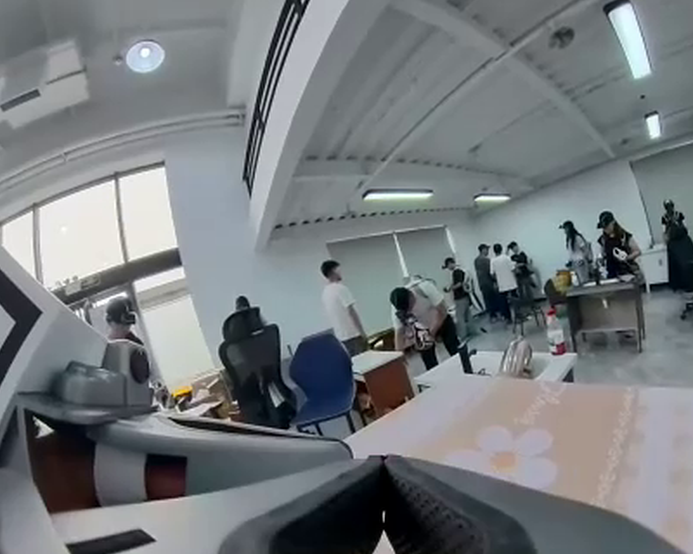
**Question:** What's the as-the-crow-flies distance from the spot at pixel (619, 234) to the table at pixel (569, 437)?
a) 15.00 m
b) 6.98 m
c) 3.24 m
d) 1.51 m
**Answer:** c

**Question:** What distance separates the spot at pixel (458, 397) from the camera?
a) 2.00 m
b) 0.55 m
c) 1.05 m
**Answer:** b

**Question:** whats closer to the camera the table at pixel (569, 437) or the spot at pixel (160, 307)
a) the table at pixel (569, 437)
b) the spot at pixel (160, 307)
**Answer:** a

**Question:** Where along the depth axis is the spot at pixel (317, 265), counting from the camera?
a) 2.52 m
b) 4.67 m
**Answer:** b

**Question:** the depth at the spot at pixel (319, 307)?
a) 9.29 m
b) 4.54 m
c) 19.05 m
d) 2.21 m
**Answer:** b

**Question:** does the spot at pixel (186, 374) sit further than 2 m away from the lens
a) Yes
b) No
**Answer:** a

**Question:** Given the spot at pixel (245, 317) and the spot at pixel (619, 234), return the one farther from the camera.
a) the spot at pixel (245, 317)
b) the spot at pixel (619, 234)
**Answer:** b

